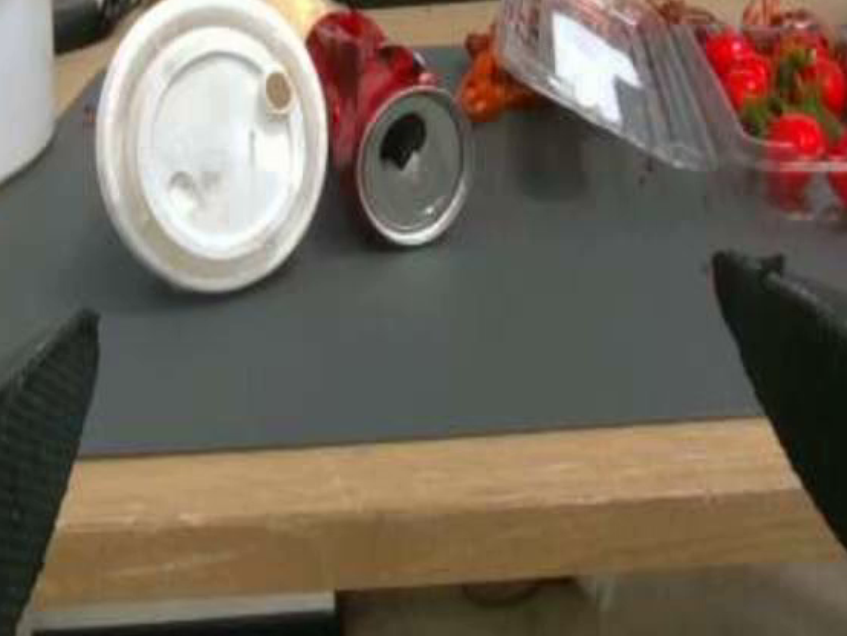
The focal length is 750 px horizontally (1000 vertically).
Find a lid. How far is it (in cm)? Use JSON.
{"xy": [210, 120], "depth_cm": 27.7}
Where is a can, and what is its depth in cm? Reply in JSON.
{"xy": [398, 130], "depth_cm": 31.2}
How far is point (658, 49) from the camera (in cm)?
43.7
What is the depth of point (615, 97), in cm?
37.5
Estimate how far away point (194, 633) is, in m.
1.142
